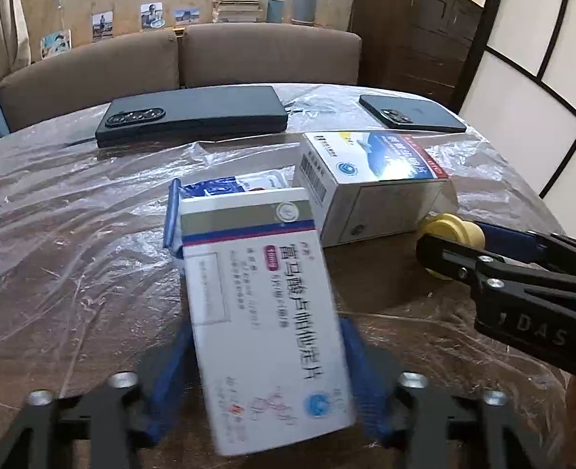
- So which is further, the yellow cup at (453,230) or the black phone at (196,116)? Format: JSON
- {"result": "black phone"}
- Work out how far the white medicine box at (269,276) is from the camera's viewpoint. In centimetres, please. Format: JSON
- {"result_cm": 9.8}
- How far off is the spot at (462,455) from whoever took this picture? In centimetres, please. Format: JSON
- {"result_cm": 5.4}
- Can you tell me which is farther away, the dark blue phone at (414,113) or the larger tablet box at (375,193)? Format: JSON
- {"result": "dark blue phone"}
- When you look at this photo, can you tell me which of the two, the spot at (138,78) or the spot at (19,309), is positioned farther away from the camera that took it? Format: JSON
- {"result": "spot at (138,78)"}
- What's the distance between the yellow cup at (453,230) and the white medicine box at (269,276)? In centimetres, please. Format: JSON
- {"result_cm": 10.3}
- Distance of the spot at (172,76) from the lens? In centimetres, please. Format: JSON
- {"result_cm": 114.2}
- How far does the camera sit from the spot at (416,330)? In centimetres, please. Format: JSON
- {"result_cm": 13.0}
